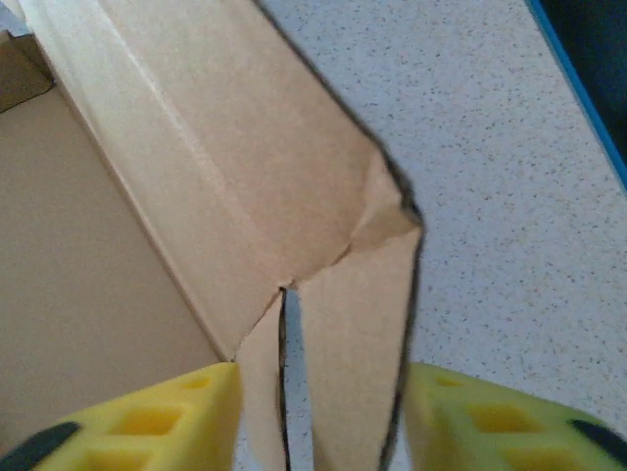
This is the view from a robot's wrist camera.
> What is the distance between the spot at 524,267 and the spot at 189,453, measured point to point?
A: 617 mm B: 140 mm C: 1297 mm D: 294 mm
D: 294 mm
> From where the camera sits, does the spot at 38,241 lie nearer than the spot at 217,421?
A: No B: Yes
A: No
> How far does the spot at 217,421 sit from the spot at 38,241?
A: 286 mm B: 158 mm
A: 286 mm
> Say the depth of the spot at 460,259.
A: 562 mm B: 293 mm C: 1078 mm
B: 293 mm
